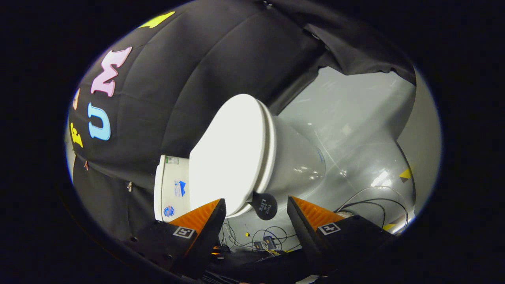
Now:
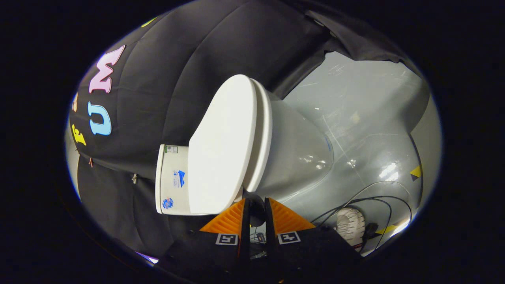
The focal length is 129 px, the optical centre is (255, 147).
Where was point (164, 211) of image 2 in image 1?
[165, 219]
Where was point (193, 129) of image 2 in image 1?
[194, 142]
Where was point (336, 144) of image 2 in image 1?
[327, 156]
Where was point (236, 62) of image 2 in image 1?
[237, 78]
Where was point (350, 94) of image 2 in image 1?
[341, 109]
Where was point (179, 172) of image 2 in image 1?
[180, 182]
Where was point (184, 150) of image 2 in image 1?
[184, 162]
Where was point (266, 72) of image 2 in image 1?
[263, 89]
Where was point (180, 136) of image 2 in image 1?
[180, 148]
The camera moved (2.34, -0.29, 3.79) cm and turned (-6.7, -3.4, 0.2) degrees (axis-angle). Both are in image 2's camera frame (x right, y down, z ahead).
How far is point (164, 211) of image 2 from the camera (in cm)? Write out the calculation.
Match in image 1: (165, 219)
Lens distortion: too large to triangulate
Estimated depth ≈ 32.2 cm
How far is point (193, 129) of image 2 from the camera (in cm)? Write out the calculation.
Match in image 1: (194, 142)
Lens distortion: too large to triangulate
Estimated depth ≈ 69.7 cm
